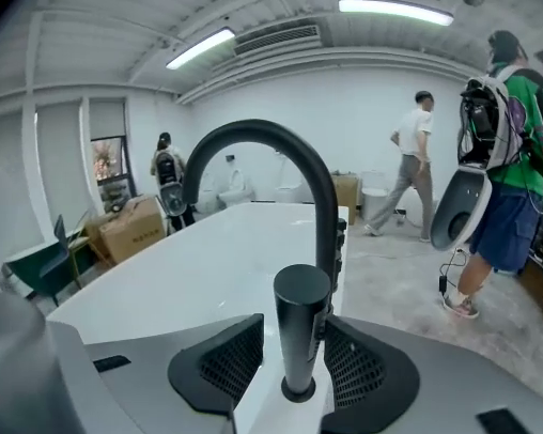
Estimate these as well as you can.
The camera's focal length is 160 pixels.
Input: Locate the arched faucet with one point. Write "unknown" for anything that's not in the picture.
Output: [265, 138]
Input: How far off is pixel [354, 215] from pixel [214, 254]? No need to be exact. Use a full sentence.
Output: The distance from pixel [214, 254] to pixel [354, 215] is 1.8 m.
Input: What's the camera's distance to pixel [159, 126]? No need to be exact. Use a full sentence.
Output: Relative to the camera, pixel [159, 126] sits at a depth of 3.0 m.
